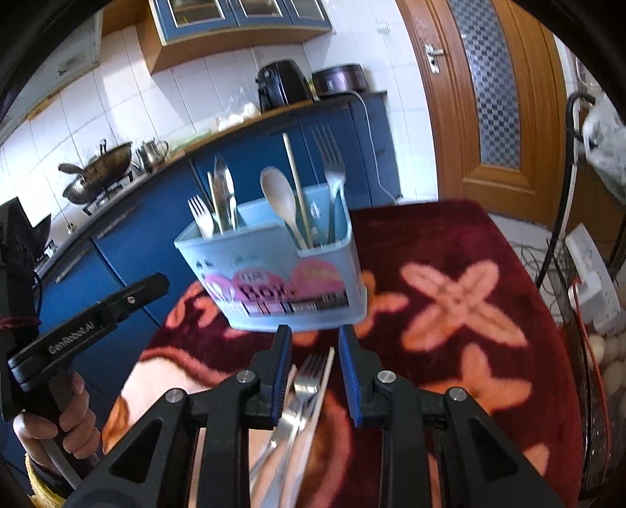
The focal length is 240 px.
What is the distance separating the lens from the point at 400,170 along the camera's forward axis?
1475 millimetres

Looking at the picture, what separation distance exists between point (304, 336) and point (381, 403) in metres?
0.20

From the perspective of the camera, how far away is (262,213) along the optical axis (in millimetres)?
261

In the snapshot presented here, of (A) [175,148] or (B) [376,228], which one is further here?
(A) [175,148]

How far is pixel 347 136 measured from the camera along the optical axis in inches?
41.73

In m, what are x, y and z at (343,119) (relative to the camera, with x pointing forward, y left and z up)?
(1.002, -0.144, 0.746)

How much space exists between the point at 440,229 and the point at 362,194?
39.18 inches

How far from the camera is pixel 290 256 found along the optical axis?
0.702 feet

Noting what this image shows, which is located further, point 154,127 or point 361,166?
point 361,166

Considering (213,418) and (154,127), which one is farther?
(154,127)

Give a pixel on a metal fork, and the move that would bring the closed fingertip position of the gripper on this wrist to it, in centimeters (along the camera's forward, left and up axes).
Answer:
(309, 377), offset (8.3, 0.5, -6.4)

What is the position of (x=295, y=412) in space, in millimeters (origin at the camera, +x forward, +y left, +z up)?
(191, 17, -129)

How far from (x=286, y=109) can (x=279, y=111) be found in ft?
0.14

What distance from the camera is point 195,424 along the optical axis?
0.06m

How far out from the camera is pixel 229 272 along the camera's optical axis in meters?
0.24

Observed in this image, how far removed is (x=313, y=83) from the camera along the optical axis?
1180 millimetres

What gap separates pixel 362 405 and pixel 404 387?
0.051ft

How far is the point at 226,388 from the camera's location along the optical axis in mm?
71
